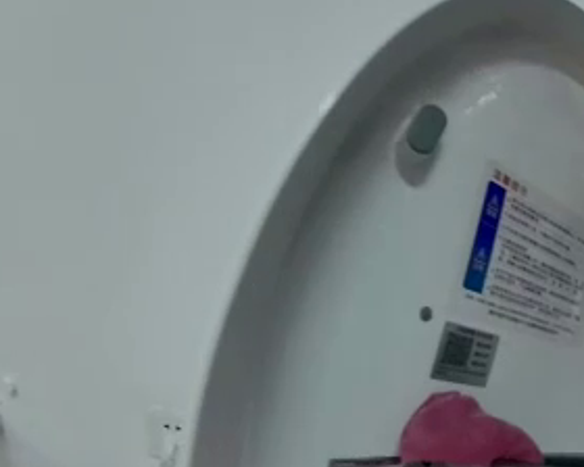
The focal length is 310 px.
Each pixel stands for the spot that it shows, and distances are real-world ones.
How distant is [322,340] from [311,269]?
1.54 inches

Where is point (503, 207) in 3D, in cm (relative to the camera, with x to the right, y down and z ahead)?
(14.0, -2.5, 18.5)

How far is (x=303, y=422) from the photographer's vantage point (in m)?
0.160

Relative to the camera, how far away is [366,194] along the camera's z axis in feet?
0.584

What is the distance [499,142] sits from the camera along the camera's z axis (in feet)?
0.626

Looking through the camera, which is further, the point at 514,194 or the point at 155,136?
the point at 155,136

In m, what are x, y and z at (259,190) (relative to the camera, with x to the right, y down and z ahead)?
(-0.036, -0.047, 0.374)

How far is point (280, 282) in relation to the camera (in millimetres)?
168

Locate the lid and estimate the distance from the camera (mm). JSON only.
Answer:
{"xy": [461, 203], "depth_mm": 183}

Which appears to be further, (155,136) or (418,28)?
(155,136)

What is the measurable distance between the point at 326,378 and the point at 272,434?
44 millimetres

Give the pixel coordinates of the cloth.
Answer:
(466, 432)

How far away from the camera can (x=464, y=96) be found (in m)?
0.193

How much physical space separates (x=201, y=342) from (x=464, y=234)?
12.97 inches

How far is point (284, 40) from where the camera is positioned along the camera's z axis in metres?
0.365

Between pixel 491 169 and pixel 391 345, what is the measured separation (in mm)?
138

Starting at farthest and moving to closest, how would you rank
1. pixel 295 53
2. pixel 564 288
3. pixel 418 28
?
pixel 295 53
pixel 564 288
pixel 418 28

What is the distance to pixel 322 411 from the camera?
0.162m

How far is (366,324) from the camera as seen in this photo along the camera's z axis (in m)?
0.170
